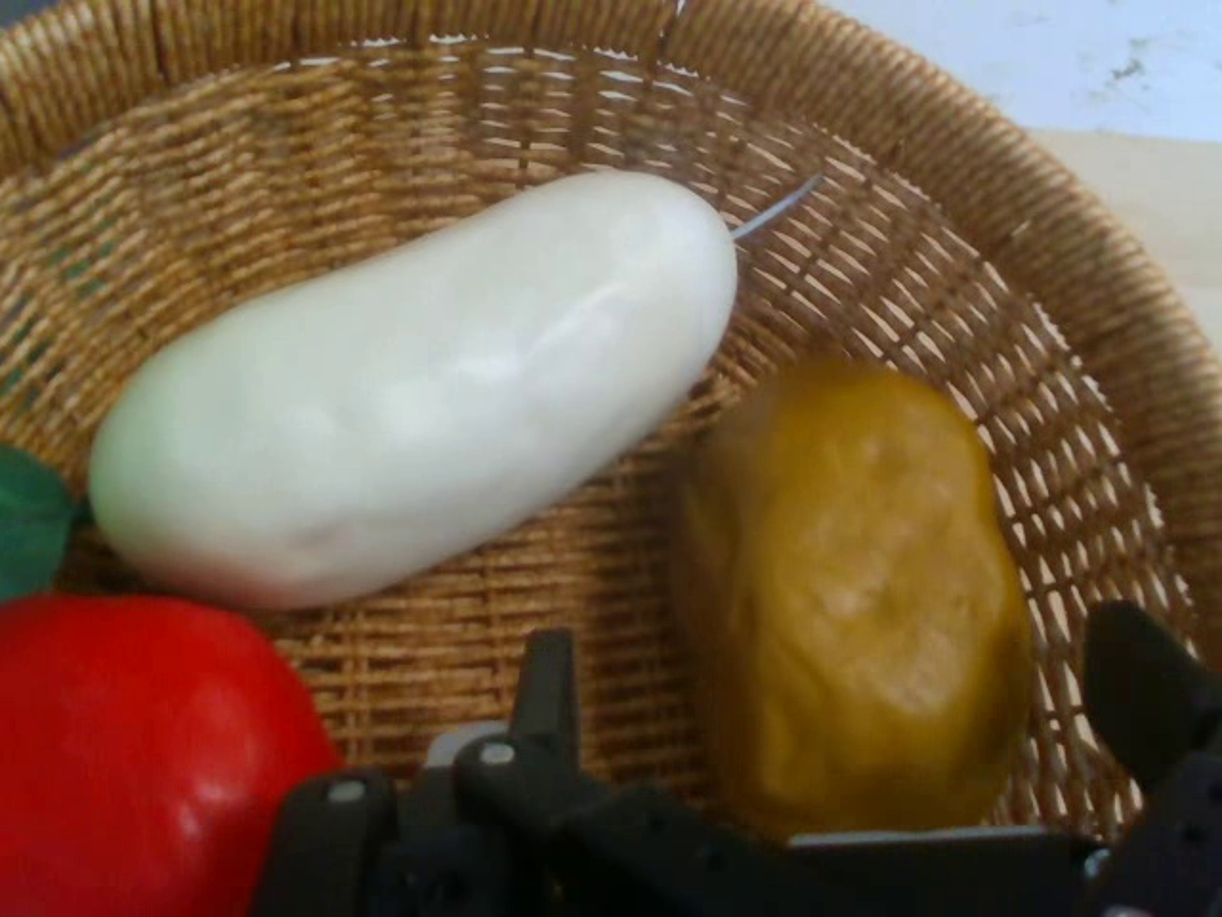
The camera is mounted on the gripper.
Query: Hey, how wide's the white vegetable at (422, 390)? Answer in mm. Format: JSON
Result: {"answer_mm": 56}
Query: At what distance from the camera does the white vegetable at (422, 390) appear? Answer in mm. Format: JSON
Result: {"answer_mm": 193}
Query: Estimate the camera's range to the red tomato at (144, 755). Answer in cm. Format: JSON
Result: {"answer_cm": 15.8}
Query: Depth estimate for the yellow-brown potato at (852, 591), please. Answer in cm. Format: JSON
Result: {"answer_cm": 19.3}
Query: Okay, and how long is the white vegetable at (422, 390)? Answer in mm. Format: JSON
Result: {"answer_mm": 125}
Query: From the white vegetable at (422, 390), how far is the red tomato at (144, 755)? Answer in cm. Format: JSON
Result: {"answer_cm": 7.0}
